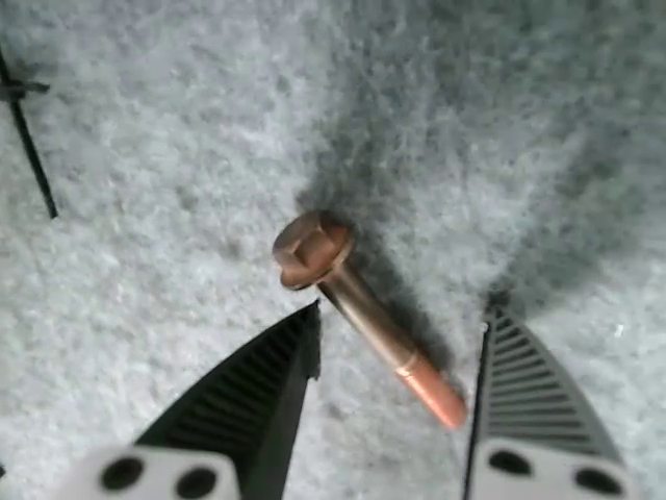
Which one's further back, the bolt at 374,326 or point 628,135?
The bolt at 374,326 is deeper.
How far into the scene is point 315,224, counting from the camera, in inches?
About 4.0 inches.
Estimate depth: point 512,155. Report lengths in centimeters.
About 9.0 centimeters from the camera.
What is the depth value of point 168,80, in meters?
0.101 meters or so.
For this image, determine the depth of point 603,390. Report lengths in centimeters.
The camera is 11.2 centimeters from point 603,390.
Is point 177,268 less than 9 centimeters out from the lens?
No
